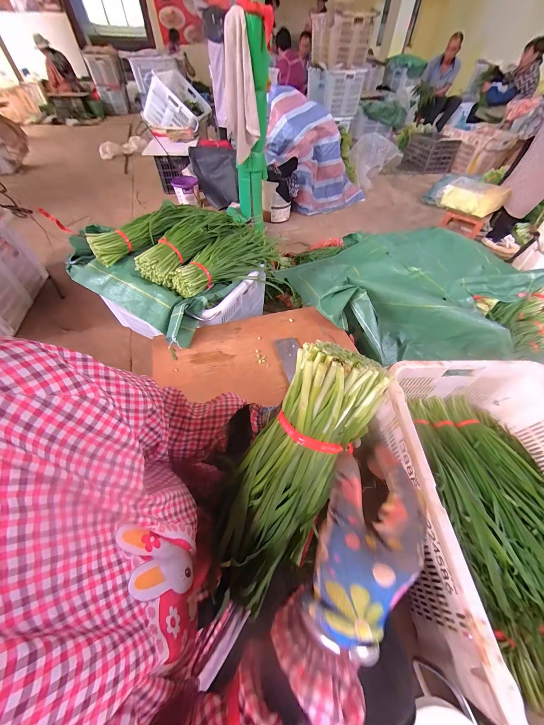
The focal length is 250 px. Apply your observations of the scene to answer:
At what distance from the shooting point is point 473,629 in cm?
38.3

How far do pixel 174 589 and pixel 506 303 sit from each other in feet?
4.789

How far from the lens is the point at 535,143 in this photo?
1316 mm

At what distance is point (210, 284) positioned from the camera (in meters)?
0.822

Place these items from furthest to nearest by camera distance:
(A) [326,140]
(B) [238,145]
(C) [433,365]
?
(A) [326,140] → (B) [238,145] → (C) [433,365]

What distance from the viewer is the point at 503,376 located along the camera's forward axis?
2.352ft

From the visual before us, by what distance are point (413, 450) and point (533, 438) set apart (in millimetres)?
485

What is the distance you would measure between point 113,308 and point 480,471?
141.5 centimetres

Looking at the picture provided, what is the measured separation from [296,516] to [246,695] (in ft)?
0.416

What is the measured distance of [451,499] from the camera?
1.877ft

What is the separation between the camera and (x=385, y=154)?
211.6cm

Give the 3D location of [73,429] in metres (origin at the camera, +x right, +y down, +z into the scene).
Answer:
(-0.152, 0.051, 0.189)

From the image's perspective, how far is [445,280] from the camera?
1085mm

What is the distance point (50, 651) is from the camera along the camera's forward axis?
5.23 inches

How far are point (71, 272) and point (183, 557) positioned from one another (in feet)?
3.314

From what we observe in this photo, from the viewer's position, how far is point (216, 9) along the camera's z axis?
1232 millimetres

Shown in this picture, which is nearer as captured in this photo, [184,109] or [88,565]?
[88,565]

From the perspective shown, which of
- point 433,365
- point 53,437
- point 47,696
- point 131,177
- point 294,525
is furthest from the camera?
point 131,177

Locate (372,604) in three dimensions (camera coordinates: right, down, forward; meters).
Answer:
(0.072, 0.174, 0.177)

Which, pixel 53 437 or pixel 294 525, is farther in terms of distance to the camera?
pixel 294 525

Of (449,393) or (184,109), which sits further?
(184,109)

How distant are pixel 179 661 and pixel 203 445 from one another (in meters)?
0.208

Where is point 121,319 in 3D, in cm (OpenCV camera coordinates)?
(-68.1, -19.5, 111.8)
